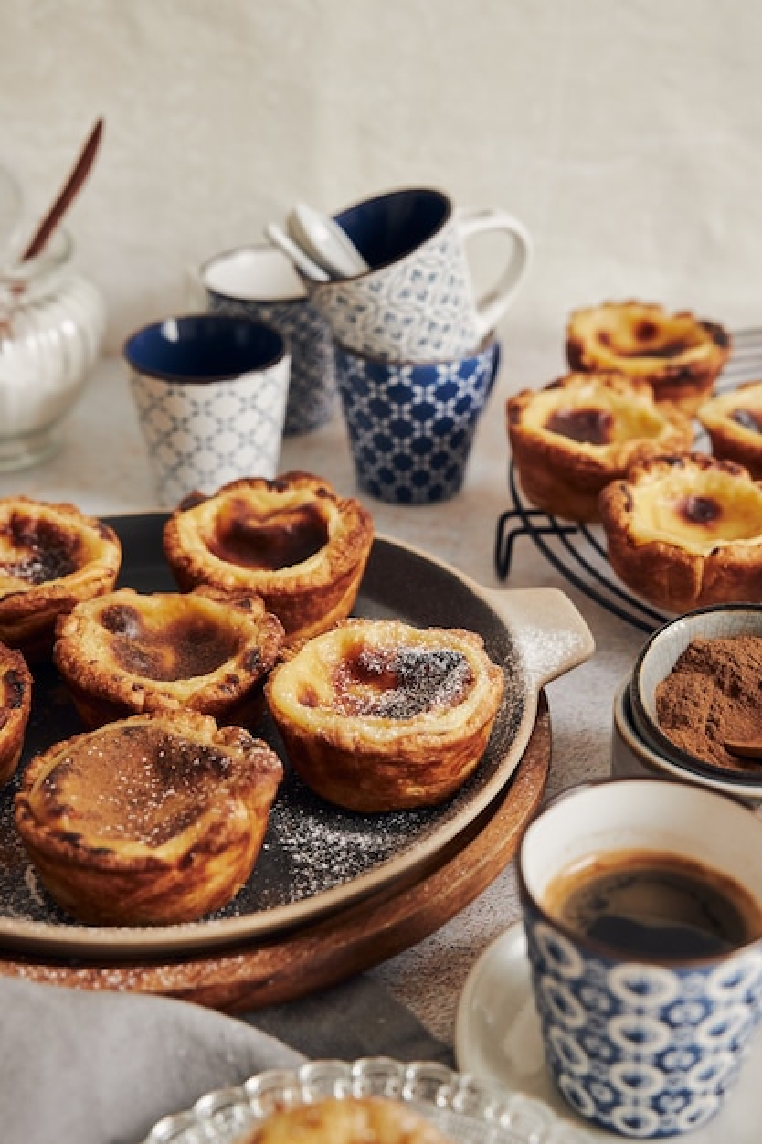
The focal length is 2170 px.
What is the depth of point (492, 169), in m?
0.988
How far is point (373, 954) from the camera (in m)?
0.630
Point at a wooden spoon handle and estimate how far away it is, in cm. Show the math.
Pixel: (66, 192)
Edge pixels: (26, 260), (101, 119)
Apparent size = √((101 - 26)² + (260 - 119)²) = 160 px
True size ≈ 6.4 cm
Depth = focal length × true size / apparent size = 2170 × 6.4 / 160 = 86.8 cm
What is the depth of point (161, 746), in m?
0.645
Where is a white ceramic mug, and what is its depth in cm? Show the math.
Pixel: (419, 278)
Edge pixels: (324, 315), (527, 234)
Apparent size = √((527 - 324)² + (315 - 234)²) = 219 px
True size ≈ 8.3 cm
Depth = focal length × true size / apparent size = 2170 × 8.3 / 219 = 82.2 cm
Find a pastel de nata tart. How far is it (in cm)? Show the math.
Pixel: (147, 817)
Edge pixels: (26, 848), (278, 784)
Apparent size = √((278 - 26)² + (848 - 784)²) = 260 px
True size ≈ 7.5 cm
Depth = focal length × true size / apparent size = 2170 × 7.5 / 260 = 62.6 cm
